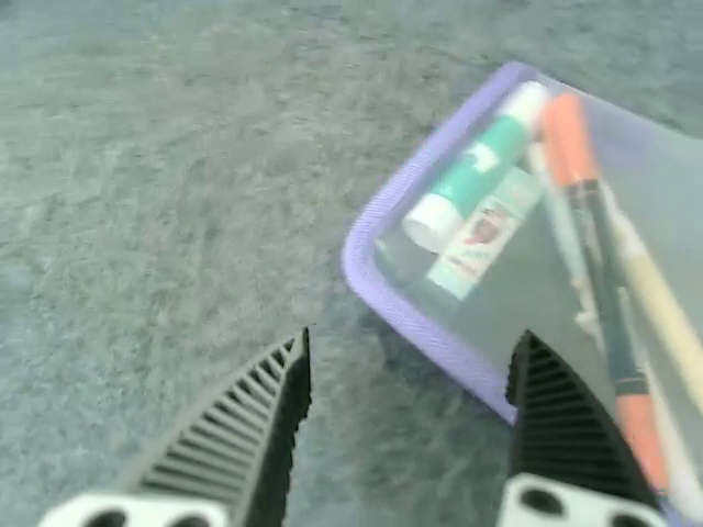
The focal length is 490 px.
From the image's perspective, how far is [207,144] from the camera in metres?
0.230

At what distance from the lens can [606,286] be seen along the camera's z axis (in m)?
0.184

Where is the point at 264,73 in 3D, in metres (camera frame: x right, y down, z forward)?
(-0.042, -0.095, 0.246)

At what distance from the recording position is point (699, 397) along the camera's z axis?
0.165 metres

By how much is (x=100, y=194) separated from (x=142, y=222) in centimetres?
2.6

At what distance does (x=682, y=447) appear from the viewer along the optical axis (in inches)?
6.34

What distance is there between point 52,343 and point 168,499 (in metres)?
0.149

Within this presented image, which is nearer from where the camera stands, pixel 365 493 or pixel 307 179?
pixel 365 493

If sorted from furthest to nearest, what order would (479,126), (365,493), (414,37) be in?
1. (414,37)
2. (479,126)
3. (365,493)

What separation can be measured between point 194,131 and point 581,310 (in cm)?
18.4

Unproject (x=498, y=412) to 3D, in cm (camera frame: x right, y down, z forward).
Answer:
(5.0, 5.0, 16.7)

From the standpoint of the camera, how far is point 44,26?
0.898ft

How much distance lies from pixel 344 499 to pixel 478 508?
4.3cm

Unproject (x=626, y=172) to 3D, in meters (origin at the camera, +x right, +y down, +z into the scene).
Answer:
(0.115, -0.038, 0.207)

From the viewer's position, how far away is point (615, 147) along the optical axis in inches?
8.36

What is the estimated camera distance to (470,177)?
0.619ft

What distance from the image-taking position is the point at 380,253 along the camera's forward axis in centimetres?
19.5

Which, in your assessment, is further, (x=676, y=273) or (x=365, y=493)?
(x=676, y=273)

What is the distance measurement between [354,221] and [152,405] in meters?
0.105

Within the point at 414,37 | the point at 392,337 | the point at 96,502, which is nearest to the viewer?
the point at 96,502

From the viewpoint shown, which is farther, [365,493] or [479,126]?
[479,126]

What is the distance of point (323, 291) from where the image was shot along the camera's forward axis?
195mm

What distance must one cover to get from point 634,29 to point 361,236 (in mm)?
176
